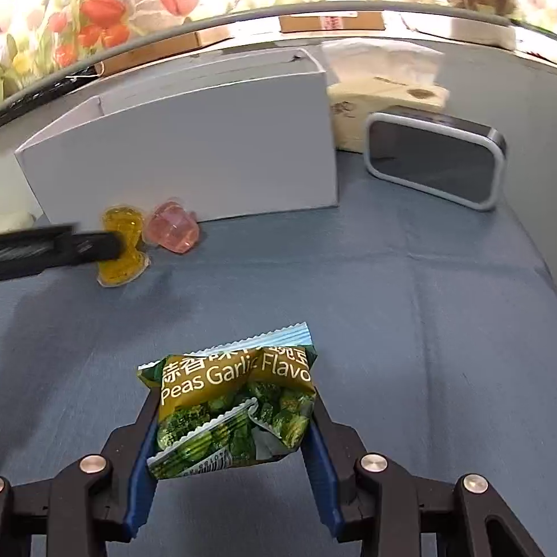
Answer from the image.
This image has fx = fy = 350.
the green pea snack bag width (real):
5 centimetres
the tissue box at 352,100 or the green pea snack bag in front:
the green pea snack bag
